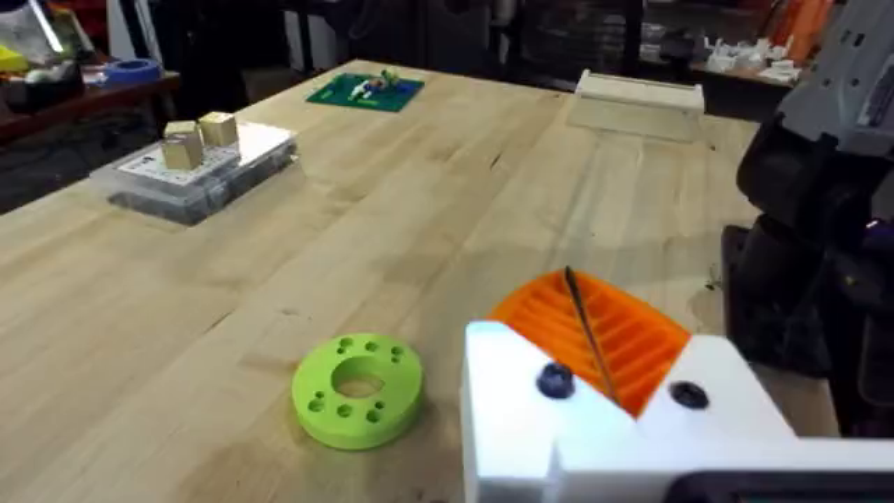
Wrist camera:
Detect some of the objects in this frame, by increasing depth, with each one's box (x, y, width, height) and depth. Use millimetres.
green plastic ring: [292, 334, 131, 116], 319 mm
clear plastic box: [91, 123, 205, 102], 543 mm
wooden cube: [162, 134, 41, 36], 551 mm
wooden cube: [200, 112, 39, 35], 599 mm
green building block baseplate: [307, 73, 118, 39], 892 mm
blue tape roll: [105, 59, 57, 26], 1314 mm

